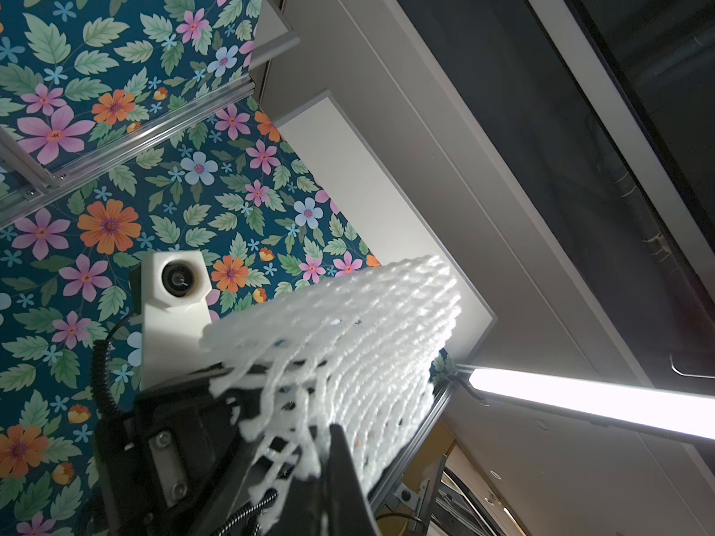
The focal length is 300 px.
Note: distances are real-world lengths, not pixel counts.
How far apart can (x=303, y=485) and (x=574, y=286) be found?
219.8 centimetres

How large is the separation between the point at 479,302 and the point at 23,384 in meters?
1.227

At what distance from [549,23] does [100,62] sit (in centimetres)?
138.8

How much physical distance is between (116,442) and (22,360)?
2.183 feet

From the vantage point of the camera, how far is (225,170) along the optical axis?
29.31 inches

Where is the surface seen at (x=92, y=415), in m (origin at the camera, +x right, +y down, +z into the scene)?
(-0.543, 0.284, 0.562)

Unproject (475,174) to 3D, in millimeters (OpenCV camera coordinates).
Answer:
(656, -491, 1762)

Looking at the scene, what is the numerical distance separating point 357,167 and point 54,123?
0.710 meters

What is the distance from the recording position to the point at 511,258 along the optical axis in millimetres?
1994

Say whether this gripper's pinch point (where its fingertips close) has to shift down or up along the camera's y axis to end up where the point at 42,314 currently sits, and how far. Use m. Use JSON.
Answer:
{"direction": "down", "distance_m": 0.037}

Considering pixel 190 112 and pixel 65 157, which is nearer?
pixel 65 157

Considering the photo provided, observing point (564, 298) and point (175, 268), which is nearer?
point (175, 268)

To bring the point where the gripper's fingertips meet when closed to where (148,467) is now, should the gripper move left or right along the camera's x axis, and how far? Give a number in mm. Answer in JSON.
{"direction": "left", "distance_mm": 83}

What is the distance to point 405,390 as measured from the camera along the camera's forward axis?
137 mm

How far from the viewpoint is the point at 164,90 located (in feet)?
1.982

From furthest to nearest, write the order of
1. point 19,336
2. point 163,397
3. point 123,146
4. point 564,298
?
point 564,298, point 123,146, point 19,336, point 163,397

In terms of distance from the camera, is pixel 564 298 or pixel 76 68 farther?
pixel 564 298

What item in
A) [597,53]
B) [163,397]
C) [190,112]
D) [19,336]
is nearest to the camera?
[163,397]

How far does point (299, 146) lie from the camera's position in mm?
861

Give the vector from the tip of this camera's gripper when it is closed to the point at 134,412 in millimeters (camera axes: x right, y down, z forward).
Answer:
(-96, 12, 37)

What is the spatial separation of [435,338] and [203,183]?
0.749 metres

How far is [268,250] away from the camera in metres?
0.770

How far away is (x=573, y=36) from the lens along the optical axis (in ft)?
3.707

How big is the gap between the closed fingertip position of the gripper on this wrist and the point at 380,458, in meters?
0.045

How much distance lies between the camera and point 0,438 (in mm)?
493

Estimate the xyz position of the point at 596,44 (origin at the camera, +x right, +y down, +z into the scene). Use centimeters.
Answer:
(84.7, -74.7, 116.2)

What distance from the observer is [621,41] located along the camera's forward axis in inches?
47.92
